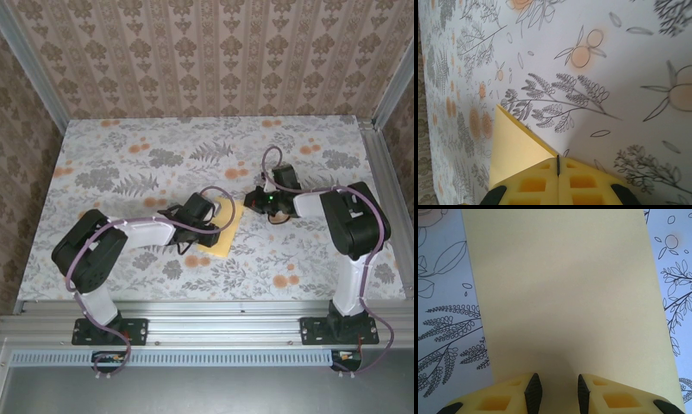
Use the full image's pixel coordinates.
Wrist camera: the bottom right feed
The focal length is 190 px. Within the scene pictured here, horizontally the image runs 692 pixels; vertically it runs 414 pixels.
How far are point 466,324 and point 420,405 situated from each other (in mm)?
42

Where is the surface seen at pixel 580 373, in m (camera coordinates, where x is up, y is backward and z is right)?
(-0.033, -0.098, 0.013)

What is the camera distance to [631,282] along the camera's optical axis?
4.19 inches

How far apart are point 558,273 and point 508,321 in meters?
0.036

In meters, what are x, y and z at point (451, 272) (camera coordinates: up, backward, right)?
(0.019, -0.088, -0.050)

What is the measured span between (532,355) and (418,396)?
0.178 feet

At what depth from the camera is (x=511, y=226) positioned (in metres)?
0.095

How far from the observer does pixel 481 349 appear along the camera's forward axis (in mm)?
89

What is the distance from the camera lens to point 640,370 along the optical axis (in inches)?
4.11

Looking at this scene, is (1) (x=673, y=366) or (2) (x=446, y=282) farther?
(1) (x=673, y=366)

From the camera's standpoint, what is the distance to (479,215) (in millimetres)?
93

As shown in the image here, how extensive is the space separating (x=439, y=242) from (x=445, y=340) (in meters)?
0.047

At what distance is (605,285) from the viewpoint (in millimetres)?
103

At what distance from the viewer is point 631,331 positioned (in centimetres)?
10.5

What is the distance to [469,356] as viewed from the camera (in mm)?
88
